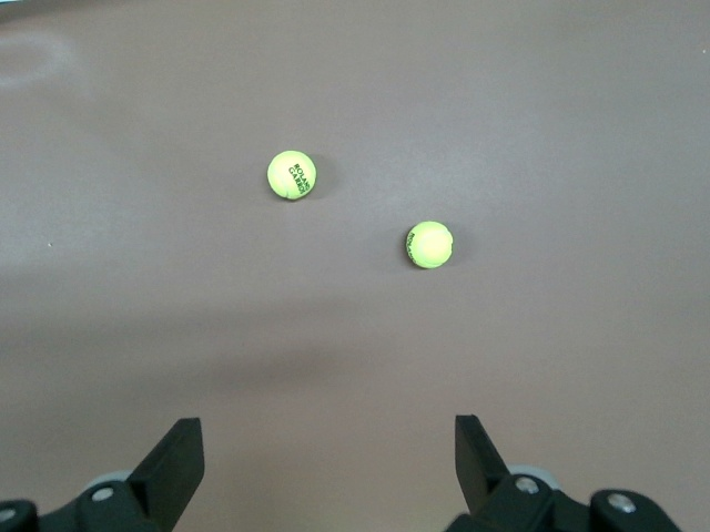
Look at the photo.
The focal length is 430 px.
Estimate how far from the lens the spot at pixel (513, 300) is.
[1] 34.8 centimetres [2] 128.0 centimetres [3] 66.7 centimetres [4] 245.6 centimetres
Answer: [3]
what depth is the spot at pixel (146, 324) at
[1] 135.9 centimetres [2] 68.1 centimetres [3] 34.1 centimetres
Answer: [2]
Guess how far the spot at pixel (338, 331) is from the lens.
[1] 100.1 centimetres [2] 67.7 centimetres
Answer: [2]
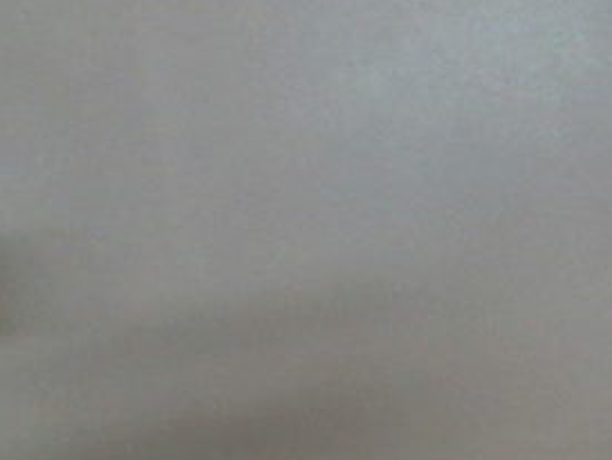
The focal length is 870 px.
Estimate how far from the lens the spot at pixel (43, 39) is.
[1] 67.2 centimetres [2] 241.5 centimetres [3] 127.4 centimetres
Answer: [1]
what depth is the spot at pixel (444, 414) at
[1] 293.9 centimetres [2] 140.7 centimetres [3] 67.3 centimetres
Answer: [3]
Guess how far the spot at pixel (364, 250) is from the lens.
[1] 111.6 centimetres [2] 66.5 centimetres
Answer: [2]
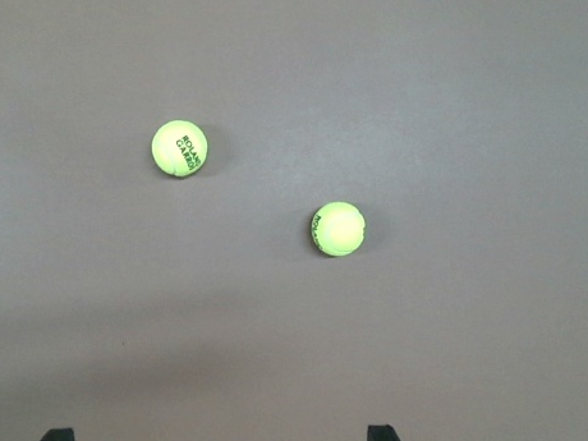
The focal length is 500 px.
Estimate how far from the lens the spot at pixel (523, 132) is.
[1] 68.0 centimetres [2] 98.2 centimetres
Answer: [1]
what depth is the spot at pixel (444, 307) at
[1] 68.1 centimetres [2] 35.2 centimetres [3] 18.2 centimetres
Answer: [1]
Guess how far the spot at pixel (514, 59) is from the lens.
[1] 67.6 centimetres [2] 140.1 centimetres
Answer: [1]
